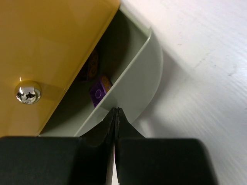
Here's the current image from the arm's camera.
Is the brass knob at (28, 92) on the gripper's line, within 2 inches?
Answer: No.
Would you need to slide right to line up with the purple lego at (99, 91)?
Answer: No.
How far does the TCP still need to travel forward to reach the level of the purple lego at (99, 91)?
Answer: ~6.2 centimetres.
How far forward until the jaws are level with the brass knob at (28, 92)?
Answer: ~0.7 centimetres.
